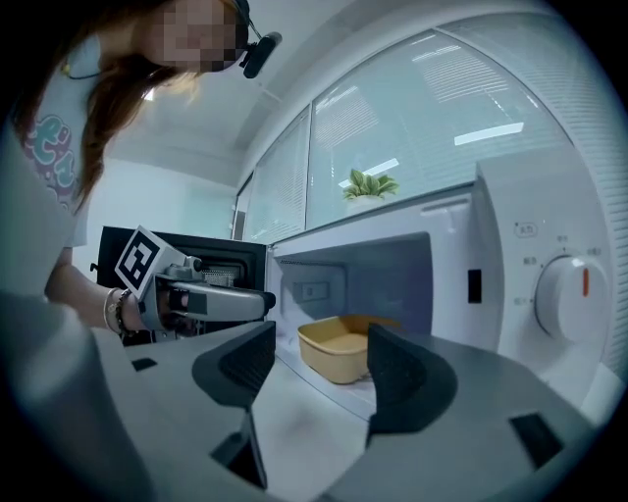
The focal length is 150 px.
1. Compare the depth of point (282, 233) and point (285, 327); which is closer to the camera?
point (285, 327)
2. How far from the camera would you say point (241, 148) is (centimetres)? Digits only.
242.3
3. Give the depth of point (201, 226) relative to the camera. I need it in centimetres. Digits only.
191.9
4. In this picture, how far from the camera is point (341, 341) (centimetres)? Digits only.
23.3
